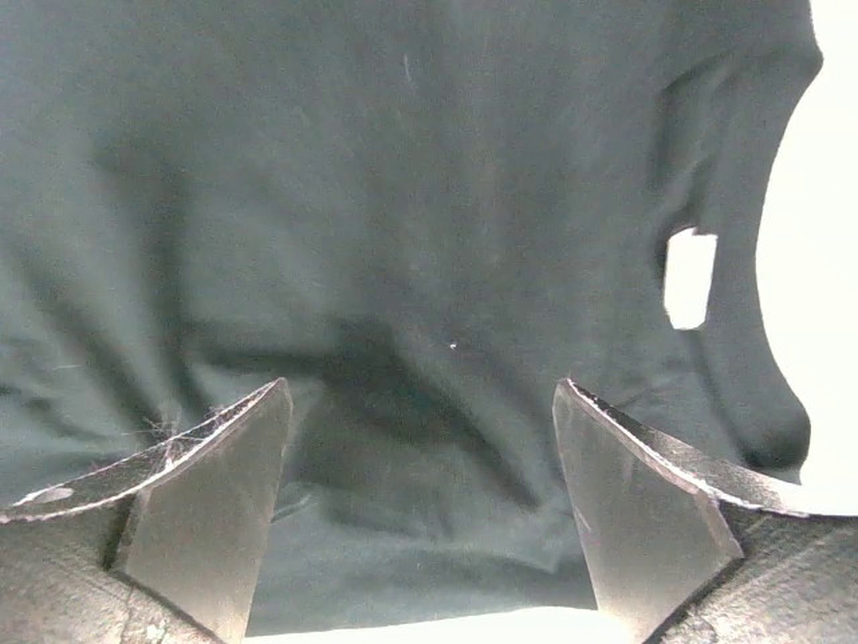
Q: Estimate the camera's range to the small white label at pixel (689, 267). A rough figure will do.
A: 7 in.
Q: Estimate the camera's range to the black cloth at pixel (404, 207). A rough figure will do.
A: 7 in.
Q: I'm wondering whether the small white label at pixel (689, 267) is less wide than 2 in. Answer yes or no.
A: Yes.
